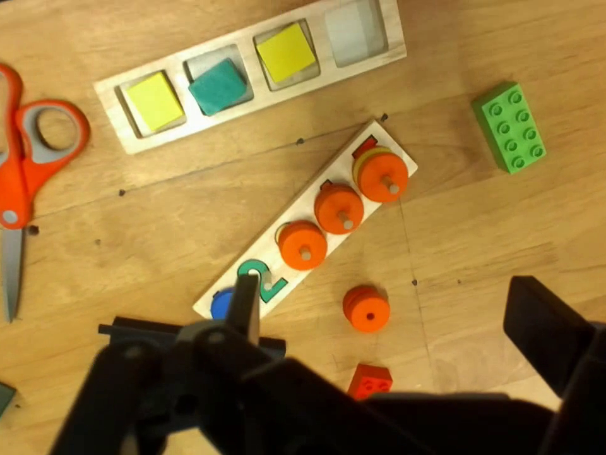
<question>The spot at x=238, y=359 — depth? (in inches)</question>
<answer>4.2 in.</answer>
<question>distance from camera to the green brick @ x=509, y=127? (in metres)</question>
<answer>0.353 m.</answer>
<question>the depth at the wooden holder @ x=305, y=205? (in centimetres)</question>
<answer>36.7 cm.</answer>
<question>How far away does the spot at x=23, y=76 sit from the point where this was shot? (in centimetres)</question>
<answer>32.2 cm.</answer>
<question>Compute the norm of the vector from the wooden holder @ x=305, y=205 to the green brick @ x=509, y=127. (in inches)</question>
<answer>6.5 in.</answer>
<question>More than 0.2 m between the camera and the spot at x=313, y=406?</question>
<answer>No.</answer>
